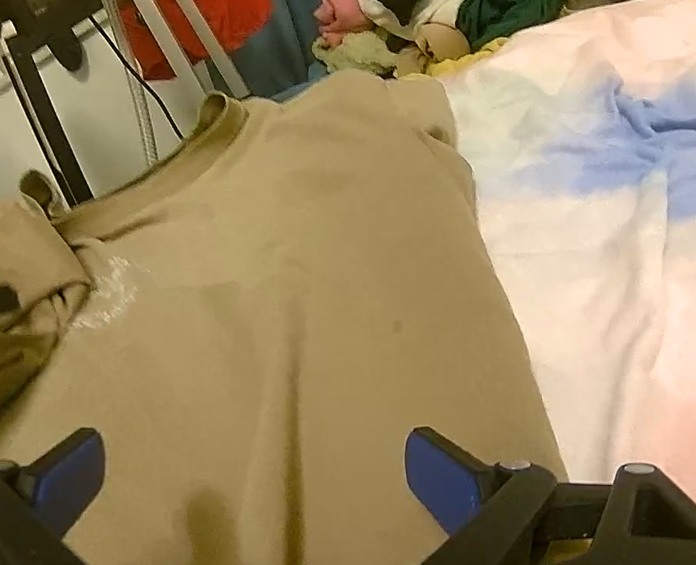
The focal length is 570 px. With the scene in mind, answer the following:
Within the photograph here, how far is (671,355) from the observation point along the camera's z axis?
182mm

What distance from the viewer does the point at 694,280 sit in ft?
0.663

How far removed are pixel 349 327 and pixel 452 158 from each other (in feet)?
0.358

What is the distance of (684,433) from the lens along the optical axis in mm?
156

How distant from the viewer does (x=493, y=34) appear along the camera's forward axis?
3.115ft

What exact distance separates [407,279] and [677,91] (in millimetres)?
224

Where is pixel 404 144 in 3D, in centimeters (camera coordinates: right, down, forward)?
(3.1, -7.4, 30.3)

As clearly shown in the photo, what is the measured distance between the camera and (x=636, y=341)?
19.3 cm

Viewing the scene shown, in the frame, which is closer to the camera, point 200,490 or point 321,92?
point 200,490

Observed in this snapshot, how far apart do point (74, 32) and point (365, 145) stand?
4.592ft

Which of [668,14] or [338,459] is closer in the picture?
[338,459]

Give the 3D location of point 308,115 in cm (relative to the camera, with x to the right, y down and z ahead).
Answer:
(-2.5, -11.4, 37.9)

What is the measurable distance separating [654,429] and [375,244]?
0.154 metres

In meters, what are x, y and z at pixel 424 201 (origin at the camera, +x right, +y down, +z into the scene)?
(0.037, -0.039, 0.270)

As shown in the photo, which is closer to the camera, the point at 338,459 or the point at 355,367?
the point at 338,459

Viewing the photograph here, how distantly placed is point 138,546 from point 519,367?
5.72 inches

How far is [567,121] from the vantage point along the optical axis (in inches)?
12.52

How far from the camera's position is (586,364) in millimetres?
195

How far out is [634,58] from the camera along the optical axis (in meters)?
0.343

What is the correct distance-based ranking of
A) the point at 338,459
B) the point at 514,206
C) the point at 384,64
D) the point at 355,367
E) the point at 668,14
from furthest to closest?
the point at 384,64
the point at 668,14
the point at 514,206
the point at 355,367
the point at 338,459

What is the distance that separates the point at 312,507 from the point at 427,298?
9.6cm

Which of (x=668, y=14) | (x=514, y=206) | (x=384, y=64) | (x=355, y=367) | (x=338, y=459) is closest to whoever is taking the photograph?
(x=338, y=459)

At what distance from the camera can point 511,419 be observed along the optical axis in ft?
0.552
